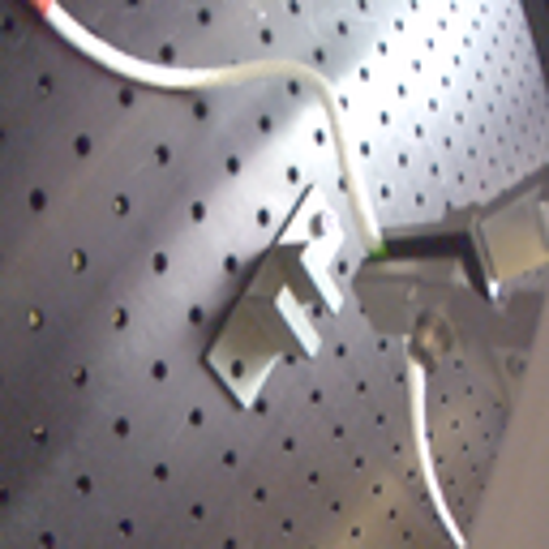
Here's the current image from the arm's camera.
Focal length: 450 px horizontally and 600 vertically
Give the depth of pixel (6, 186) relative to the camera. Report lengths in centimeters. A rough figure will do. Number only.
15
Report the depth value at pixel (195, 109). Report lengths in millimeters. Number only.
199
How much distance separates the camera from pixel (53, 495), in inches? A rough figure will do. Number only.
6
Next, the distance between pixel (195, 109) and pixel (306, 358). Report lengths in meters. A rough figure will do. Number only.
0.10
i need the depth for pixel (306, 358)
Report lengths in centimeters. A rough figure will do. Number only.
20
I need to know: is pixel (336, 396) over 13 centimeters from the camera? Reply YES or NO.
YES
